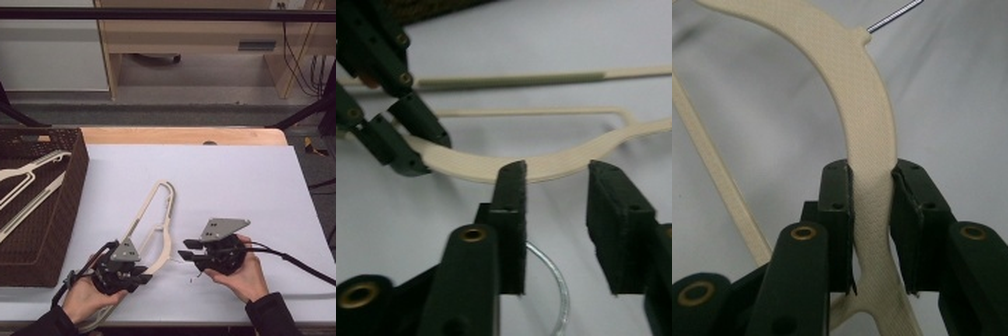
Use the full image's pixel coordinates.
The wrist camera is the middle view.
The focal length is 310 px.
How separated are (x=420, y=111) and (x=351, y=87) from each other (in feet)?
0.402

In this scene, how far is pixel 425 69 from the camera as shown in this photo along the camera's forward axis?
0.265 metres

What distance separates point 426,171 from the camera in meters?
0.170

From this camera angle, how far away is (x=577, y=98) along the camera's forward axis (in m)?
0.228

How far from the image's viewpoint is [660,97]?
0.723ft

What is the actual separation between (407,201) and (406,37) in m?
0.095

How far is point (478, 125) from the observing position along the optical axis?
223mm

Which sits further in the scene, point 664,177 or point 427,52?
point 427,52

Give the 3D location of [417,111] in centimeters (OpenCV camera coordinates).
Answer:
(-4.7, -3.1, 17.2)

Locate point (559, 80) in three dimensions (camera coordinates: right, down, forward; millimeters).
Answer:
(44, -70, 239)

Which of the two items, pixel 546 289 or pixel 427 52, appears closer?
pixel 546 289

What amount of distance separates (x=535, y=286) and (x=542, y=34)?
0.732ft

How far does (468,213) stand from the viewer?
7.20 inches

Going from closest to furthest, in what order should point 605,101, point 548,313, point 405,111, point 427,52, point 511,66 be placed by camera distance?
point 548,313 → point 405,111 → point 605,101 → point 511,66 → point 427,52

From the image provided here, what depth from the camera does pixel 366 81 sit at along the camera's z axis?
7.40 inches

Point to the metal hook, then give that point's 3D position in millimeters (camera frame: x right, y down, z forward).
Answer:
(563, 295), at (30, 65, 151)

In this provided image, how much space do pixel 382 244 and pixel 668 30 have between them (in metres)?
0.292

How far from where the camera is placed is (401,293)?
64 millimetres
